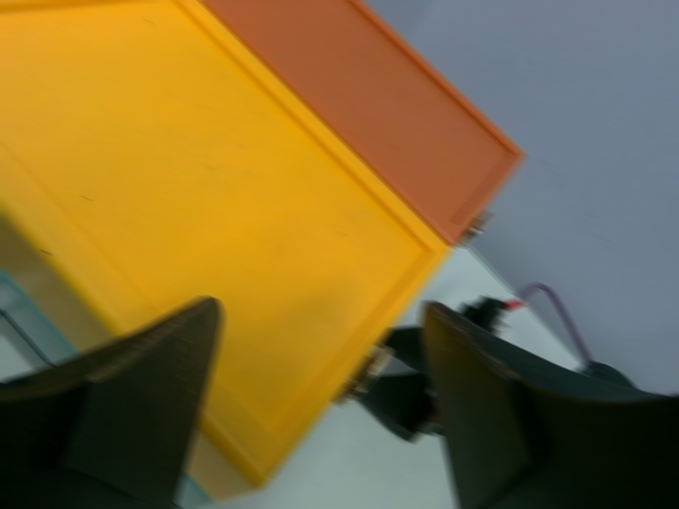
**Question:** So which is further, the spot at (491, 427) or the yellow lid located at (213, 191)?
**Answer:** yellow lid located at (213, 191)

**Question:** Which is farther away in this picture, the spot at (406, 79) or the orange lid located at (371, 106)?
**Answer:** spot at (406, 79)

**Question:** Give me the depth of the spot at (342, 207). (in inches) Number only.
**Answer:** 8.7

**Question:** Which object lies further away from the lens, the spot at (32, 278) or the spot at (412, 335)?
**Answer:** spot at (412, 335)

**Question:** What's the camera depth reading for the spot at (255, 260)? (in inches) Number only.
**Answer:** 7.1

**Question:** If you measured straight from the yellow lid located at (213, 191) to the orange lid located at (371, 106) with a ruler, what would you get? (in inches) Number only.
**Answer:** 5.7

